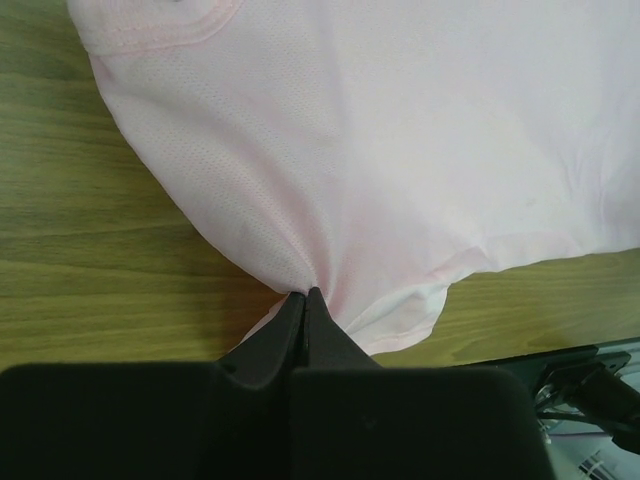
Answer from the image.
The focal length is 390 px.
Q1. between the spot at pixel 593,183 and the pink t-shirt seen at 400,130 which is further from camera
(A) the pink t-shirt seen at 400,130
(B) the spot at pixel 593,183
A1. B

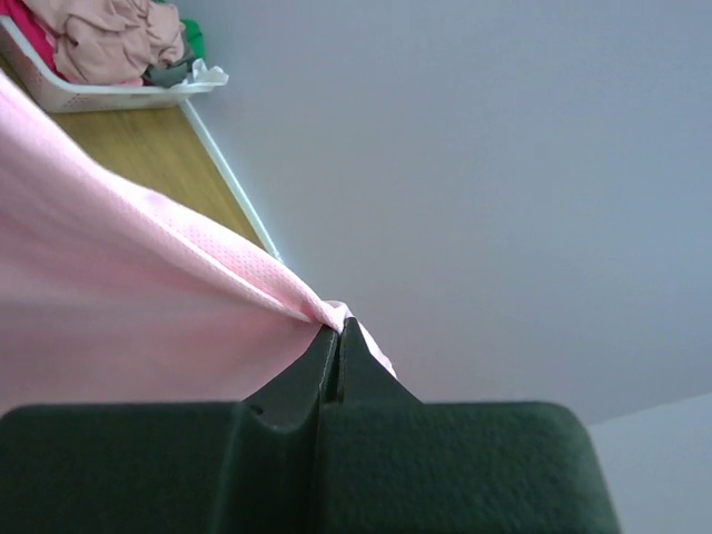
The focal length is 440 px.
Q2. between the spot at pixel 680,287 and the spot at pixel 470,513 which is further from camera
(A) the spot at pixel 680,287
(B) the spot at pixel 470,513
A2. A

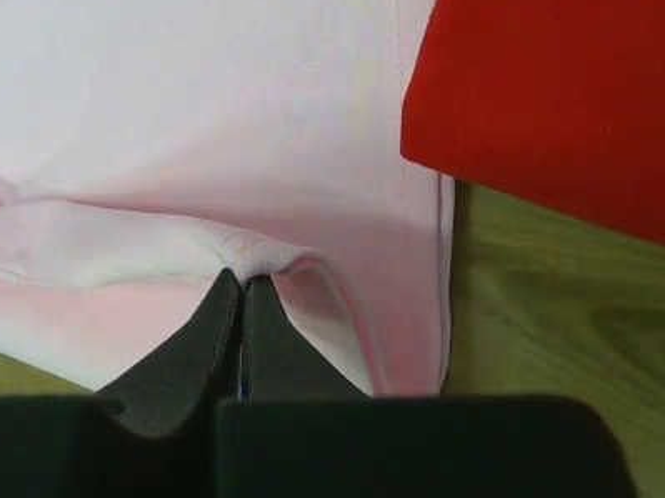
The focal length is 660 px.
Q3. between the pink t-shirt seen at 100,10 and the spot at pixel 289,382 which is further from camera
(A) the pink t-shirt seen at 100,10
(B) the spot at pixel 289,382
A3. A

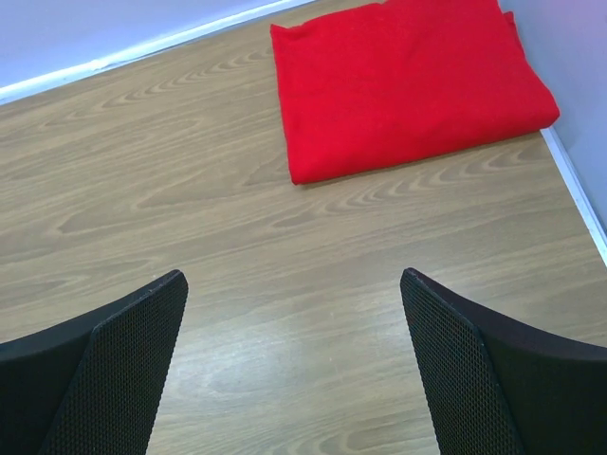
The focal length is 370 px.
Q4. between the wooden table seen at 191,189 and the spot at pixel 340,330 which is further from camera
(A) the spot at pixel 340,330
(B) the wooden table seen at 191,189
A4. B

